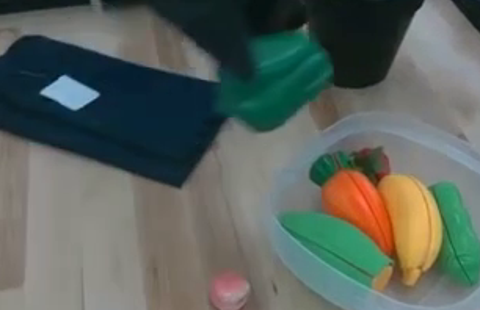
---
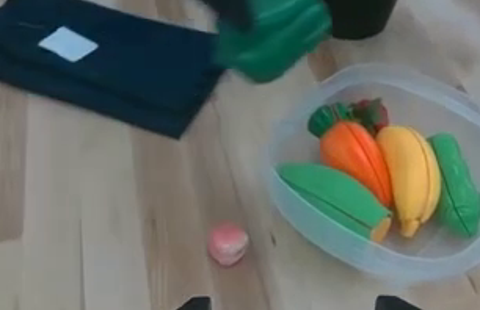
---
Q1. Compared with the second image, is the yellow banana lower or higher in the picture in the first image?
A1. lower

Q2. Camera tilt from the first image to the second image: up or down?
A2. down

